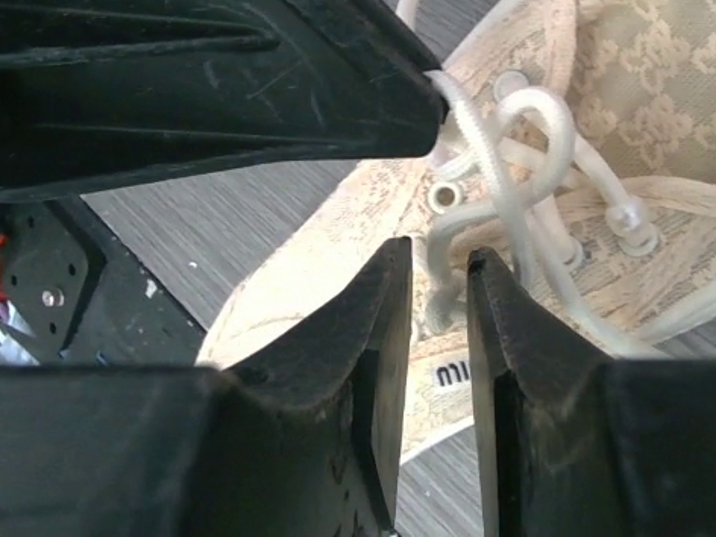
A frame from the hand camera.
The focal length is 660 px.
Query: What's the horizontal offset of the shoe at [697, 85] from the tool tip in this view?
Result: Something like 2.4 inches to the right.
Query: How much distance separates the camera from the shoe?
Result: Around 5.9 inches.
